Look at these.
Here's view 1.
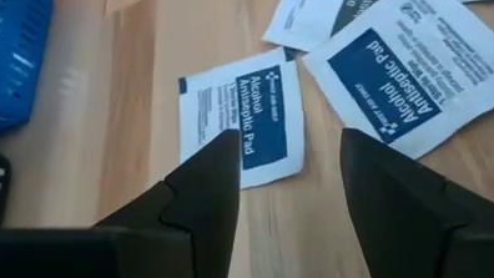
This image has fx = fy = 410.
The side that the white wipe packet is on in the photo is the right.
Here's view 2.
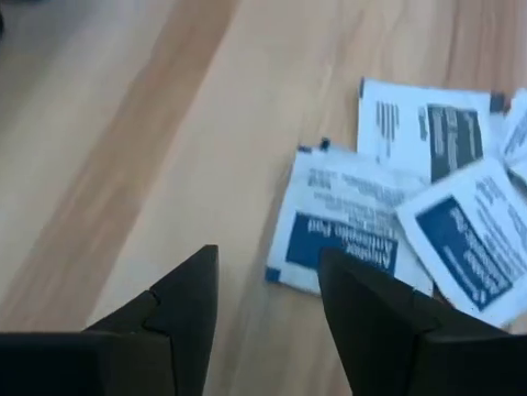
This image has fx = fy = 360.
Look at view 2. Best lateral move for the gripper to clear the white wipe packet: left.
